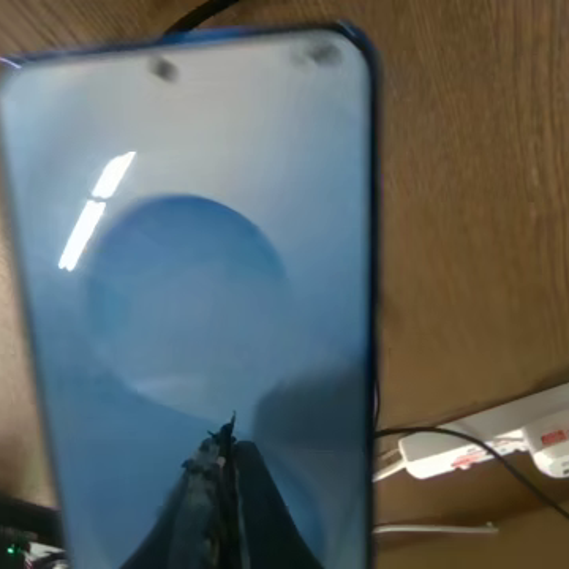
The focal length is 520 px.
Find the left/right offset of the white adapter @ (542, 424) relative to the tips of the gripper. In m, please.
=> right: 0.249 m
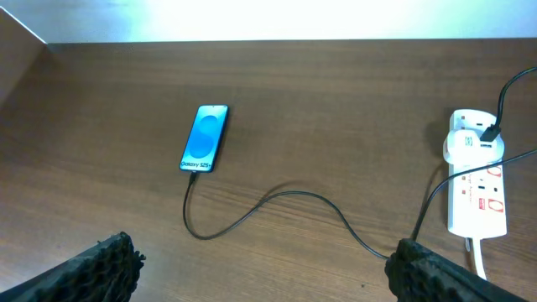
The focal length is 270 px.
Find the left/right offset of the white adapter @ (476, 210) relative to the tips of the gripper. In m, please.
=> right: 0.296 m
